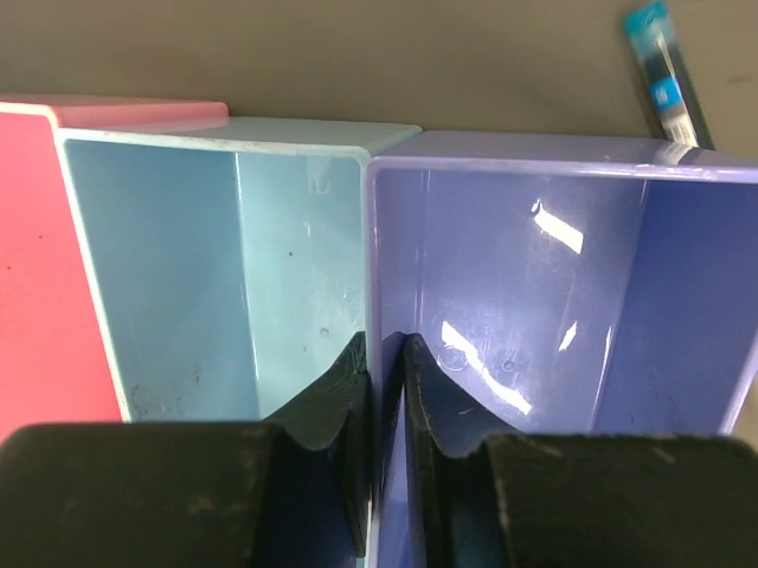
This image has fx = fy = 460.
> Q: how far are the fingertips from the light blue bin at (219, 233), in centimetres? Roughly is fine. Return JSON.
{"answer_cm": 9}
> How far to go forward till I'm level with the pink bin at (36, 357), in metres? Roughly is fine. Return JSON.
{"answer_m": 0.02}
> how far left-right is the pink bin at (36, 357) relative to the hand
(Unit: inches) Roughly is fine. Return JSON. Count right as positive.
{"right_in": -6}
